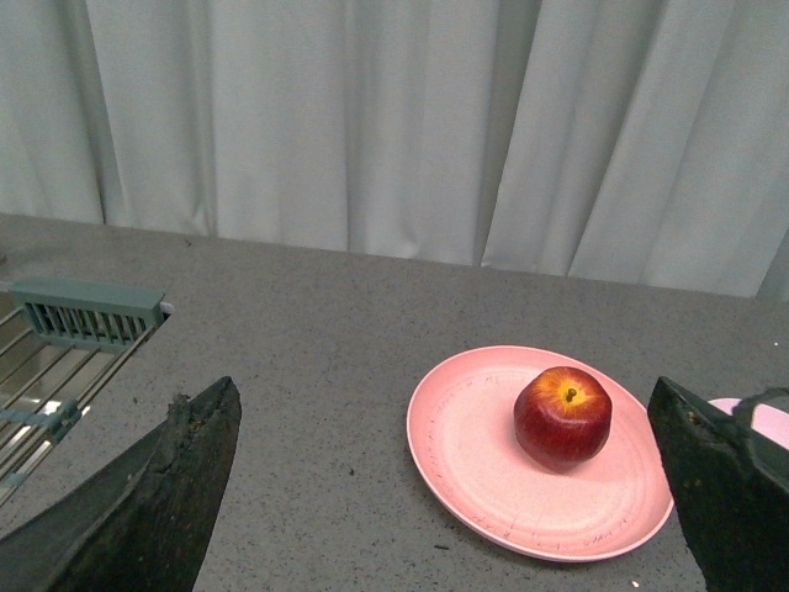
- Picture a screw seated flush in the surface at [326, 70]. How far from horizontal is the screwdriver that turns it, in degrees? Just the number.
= 1
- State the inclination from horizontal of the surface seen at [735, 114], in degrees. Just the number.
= 89
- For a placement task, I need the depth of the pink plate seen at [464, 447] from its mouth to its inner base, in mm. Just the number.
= 24
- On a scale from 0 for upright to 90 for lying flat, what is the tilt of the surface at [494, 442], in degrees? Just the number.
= 90
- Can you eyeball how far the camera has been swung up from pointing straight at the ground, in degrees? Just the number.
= 58
